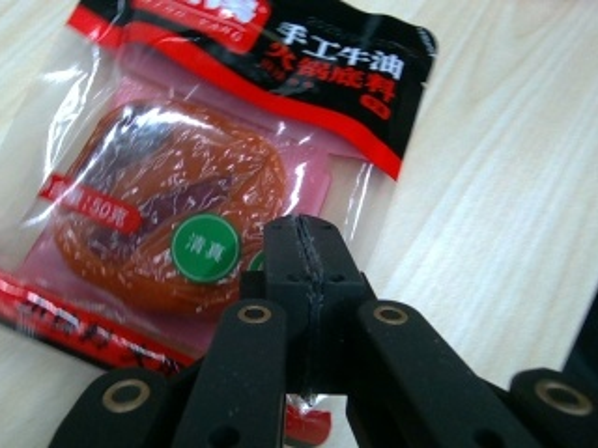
Query: Of the two, the packet at column 174, row 176 and point column 503, row 262, which one is farther back?
Result: point column 503, row 262
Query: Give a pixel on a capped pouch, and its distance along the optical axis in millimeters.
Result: The camera can't see the capped pouch from here.
